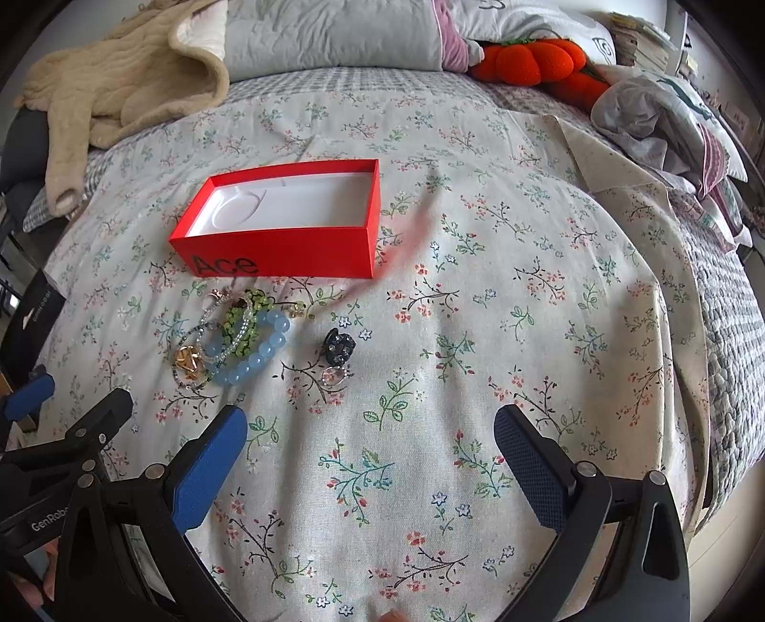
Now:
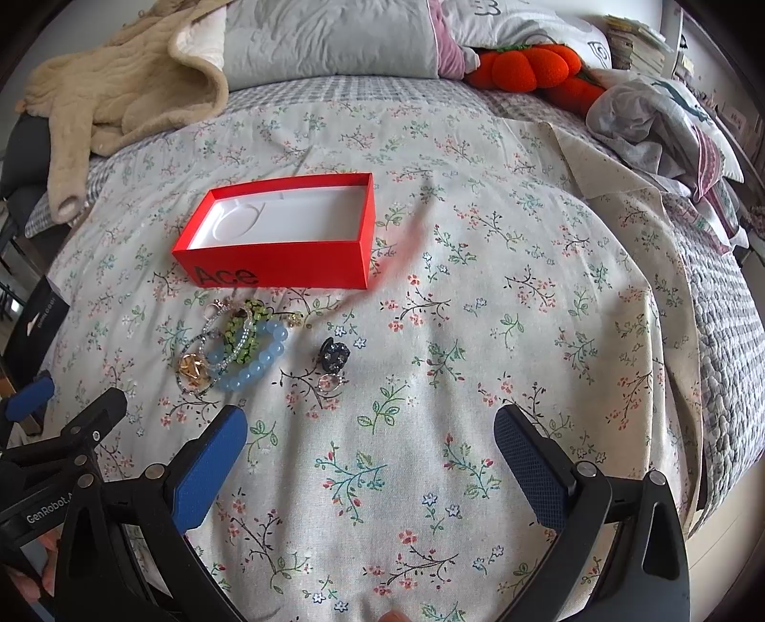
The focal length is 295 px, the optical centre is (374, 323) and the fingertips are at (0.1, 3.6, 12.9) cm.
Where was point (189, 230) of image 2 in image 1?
[187, 218]
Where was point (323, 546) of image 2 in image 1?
[327, 548]
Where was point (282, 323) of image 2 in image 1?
[283, 313]
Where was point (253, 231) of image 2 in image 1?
[253, 218]
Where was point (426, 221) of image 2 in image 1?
[433, 210]
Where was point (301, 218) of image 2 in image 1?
[304, 205]
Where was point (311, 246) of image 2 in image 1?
[314, 232]
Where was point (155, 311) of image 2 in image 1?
[151, 302]
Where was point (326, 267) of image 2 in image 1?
[330, 254]
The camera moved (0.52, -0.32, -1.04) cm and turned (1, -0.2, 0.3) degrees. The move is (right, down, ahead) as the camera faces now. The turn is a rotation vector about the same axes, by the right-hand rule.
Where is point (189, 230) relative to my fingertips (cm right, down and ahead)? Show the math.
Same point in image 1: (187, 218)
Lens distortion: too large to triangulate
Depth by eye ≈ 23.5 cm
Right of the camera ≈ -18.0 cm
Down from the camera ≈ -9.1 cm
Offset = (right, down, depth) - fingertips = (-18.0, -9.1, 23.5) - (0.1, 3.6, 12.9) = (-18.1, -12.7, 10.6) cm
Would the fingertips close on that exact spot? no
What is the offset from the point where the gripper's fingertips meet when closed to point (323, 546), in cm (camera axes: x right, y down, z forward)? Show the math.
Same point in image 1: (327, 548)
Lens distortion: significant, but it mostly cancels in the depth
Without the rotation = (327, 548) rotated by (-1, 0.2, -0.3) degrees = (329, 556)
Disparity in y = 556 - 546 = 10 px
Pixels from centre = 556 - 323 = 233 px
Depth = (focal length · move down - pixels from centre · move ahead) / disparity = (295 · (-0.32) - 233 · (-1.04)) / 10 = (-94.4 - (-242.32)) / 10 = 147.92 / 10 = 14.8 cm
Right of the camera ≈ -3.2 cm
Down from the camera ≈ 14.3 cm
Offset = (right, down, depth) - fingertips = (-3.2, 14.3, 14.8) - (0.1, 3.6, 12.9) = (-3.3, 10.7, 1.9) cm
Would the fingertips close on that exact spot? no
